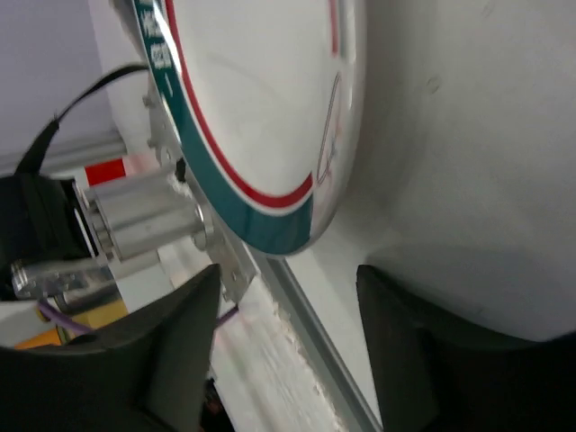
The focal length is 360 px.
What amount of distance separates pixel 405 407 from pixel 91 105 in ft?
2.004

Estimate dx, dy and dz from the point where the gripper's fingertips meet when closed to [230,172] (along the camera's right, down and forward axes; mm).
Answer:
(-34, -51, 61)

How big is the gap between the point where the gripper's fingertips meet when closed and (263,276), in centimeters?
10.2

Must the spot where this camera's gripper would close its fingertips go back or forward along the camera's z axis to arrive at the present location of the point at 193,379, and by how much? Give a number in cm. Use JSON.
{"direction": "back", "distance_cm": 4.1}

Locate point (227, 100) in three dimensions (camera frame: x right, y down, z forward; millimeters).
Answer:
(-36, -65, 193)

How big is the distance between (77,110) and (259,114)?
50.0 cm

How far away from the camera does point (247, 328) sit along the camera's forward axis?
1.098ft

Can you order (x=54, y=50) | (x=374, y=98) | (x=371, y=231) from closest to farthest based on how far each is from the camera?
(x=374, y=98) → (x=371, y=231) → (x=54, y=50)

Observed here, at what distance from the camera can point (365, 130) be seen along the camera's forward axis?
118 millimetres

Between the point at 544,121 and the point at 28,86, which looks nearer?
the point at 544,121

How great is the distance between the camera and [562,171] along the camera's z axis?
2.89 inches

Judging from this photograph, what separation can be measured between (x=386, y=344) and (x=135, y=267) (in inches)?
28.30

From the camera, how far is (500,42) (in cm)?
7.4

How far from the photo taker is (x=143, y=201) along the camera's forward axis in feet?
0.883

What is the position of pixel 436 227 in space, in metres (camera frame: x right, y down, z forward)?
(0.044, 0.003, 0.107)

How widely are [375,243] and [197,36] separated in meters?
0.152

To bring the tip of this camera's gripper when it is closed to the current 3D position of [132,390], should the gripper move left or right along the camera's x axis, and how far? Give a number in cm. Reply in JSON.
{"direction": "left", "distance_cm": 2.9}

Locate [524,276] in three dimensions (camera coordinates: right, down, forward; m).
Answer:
(0.059, 0.015, 0.089)

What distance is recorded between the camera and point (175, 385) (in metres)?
0.091

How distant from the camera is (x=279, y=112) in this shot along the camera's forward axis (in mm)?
158

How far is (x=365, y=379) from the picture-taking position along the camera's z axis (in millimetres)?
181

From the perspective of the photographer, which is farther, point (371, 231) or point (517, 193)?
point (371, 231)

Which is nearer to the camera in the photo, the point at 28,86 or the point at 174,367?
the point at 174,367

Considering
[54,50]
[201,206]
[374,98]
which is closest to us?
[374,98]

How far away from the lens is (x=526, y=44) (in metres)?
0.071

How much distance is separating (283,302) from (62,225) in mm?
160
